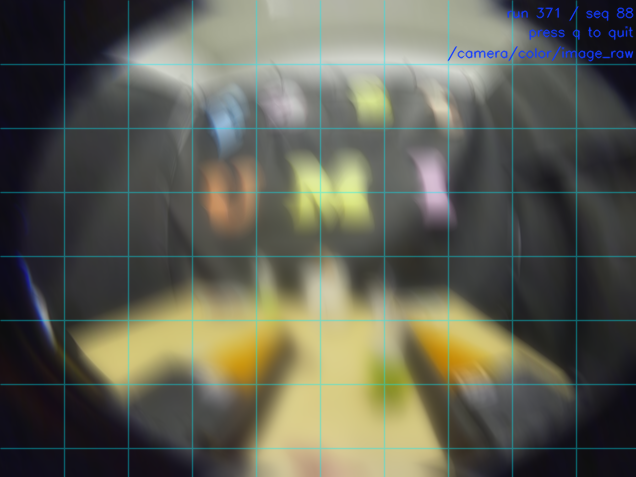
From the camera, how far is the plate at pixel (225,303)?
0.704 metres

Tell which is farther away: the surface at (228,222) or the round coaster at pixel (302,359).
The surface at (228,222)

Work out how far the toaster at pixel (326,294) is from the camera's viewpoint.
0.592 metres

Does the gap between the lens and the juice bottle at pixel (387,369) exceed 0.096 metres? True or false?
True

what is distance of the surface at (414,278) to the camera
0.822 metres

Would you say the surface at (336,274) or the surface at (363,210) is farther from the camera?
The surface at (363,210)

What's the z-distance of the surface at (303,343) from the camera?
0.482 metres

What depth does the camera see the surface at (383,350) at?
0.222 metres

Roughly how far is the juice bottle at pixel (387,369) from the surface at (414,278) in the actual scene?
0.687 metres

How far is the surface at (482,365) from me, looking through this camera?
0.067 metres

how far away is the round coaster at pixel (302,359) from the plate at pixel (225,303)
0.423 metres

